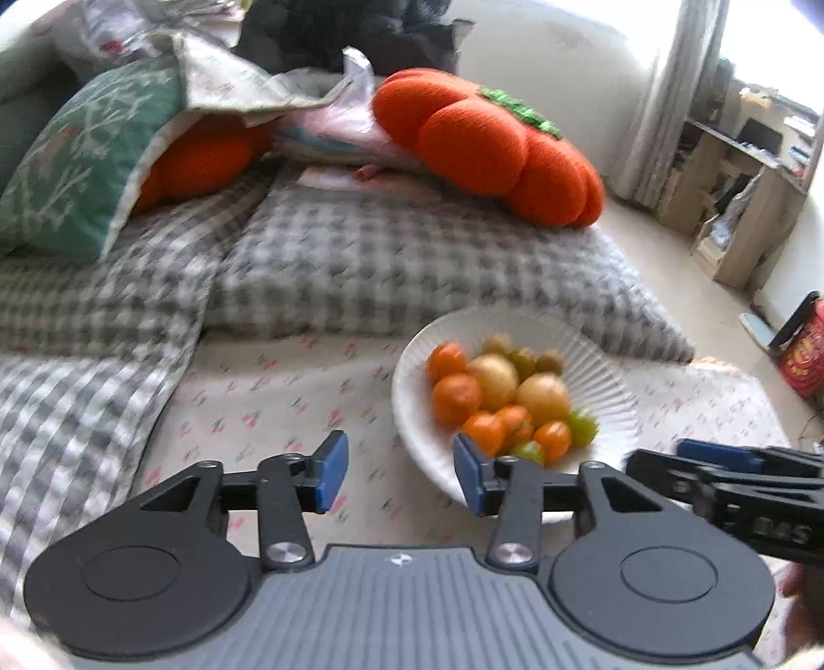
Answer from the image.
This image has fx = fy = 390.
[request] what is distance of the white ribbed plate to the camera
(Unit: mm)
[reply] 320
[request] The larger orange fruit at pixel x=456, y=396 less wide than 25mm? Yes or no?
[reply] No
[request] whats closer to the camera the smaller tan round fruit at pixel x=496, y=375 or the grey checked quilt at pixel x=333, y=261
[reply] smaller tan round fruit
